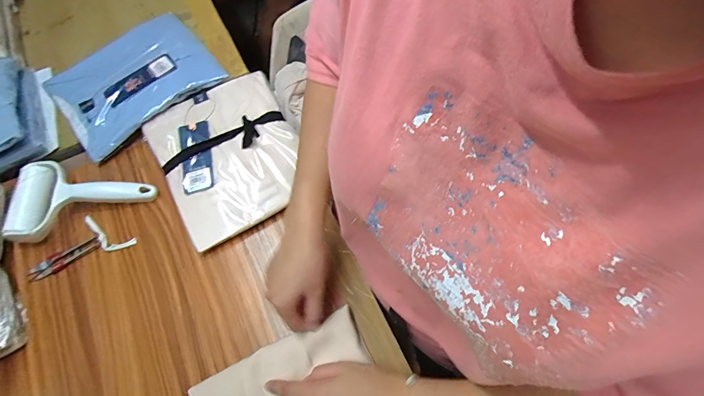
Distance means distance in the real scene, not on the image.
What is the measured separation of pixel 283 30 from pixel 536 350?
0.862 metres

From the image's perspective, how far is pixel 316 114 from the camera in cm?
40.1

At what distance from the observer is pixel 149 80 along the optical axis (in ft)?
1.920

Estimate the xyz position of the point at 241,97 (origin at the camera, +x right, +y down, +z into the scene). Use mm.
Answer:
(-182, -165, 582)

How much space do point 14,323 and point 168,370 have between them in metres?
0.200

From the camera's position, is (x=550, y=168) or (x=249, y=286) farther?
(x=249, y=286)

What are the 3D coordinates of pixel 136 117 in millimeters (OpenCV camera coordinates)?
(-342, -128, 558)

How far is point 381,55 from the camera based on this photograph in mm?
203

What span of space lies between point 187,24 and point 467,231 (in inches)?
27.42

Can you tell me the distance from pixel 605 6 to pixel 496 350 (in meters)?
0.178

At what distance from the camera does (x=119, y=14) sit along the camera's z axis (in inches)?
29.79

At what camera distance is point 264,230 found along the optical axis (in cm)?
51.2

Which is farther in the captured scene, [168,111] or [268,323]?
[168,111]

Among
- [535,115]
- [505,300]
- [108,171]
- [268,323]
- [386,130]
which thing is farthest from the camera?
[108,171]

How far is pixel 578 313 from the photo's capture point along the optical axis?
0.166 m

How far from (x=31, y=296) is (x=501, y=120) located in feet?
2.010

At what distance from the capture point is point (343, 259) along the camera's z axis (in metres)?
0.479

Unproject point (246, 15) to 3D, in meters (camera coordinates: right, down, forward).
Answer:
(-0.491, -0.848, 1.641)

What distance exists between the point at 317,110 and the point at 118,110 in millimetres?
384

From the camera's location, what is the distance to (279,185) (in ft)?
1.691

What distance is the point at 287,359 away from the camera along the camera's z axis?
0.410 metres

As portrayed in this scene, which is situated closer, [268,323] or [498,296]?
[498,296]

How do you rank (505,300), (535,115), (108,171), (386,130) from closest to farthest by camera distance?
1. (535,115)
2. (505,300)
3. (386,130)
4. (108,171)
